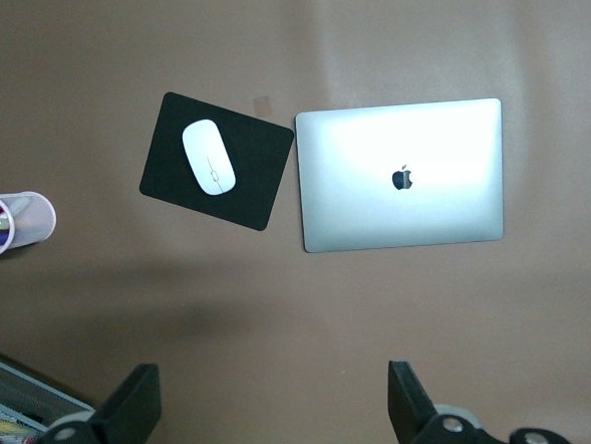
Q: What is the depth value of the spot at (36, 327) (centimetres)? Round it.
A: 64 cm
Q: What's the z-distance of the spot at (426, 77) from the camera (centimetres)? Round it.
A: 57 cm
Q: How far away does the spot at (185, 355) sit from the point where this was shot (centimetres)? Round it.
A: 64 cm
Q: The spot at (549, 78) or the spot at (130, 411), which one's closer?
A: the spot at (130, 411)
